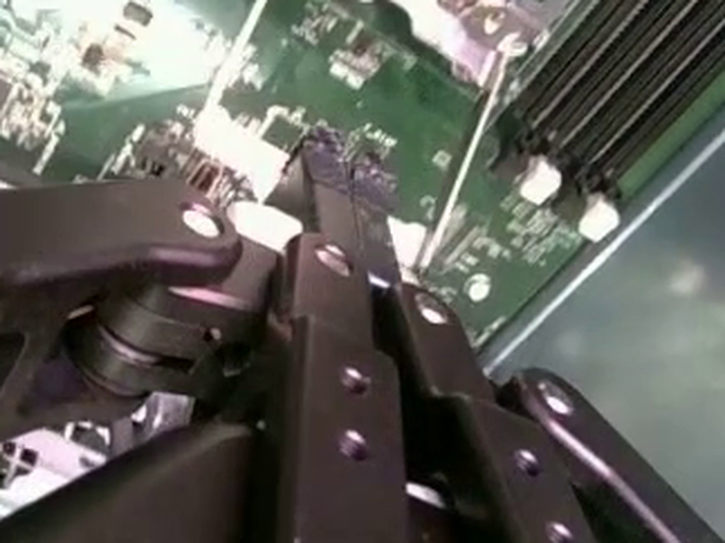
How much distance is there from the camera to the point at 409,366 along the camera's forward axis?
0.374 feet

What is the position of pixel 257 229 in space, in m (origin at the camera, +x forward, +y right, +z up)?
(0.137, -0.016, 0.006)

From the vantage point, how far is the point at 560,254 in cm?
26.5

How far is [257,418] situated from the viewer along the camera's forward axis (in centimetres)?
9.4

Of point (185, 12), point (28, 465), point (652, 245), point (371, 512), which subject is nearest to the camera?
point (371, 512)

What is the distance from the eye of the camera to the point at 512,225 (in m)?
0.258

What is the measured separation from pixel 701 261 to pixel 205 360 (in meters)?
0.153

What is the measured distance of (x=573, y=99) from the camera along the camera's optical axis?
0.234 m

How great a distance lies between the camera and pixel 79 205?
101 mm

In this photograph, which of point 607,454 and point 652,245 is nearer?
point 607,454

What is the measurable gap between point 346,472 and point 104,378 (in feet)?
0.134

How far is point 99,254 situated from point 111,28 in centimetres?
13.7

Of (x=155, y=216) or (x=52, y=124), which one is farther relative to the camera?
(x=52, y=124)

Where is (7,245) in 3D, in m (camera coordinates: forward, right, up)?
(0.087, -0.036, 0.003)

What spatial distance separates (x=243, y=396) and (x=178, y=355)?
1.3 cm

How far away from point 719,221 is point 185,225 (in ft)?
0.521

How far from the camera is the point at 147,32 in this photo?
21.6 cm

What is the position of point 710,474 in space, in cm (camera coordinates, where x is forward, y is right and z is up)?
(19.2, 7.1, -4.2)

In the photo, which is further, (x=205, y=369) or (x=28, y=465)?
(x=28, y=465)

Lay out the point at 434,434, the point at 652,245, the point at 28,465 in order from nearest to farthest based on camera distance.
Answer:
the point at 434,434 → the point at 28,465 → the point at 652,245

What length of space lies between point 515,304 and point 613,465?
0.532 ft

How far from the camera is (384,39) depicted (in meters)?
0.224

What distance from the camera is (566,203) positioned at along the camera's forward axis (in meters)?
0.235
